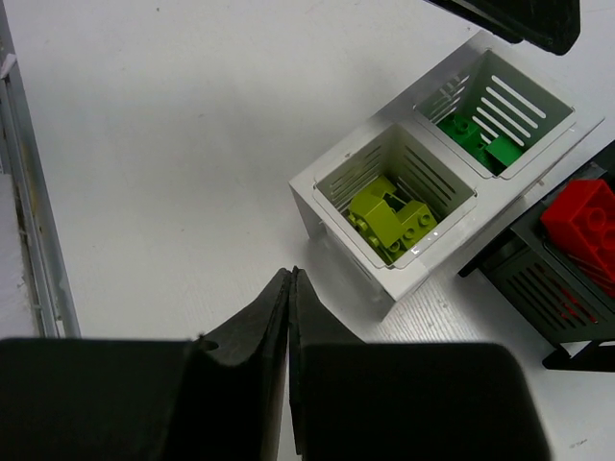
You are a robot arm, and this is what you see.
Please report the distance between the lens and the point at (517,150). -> 305 mm
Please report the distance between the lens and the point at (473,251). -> 358 mm
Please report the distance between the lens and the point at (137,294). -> 386 mm
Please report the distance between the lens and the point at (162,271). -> 391 mm
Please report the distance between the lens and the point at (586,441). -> 298 mm
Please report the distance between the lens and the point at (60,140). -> 464 mm
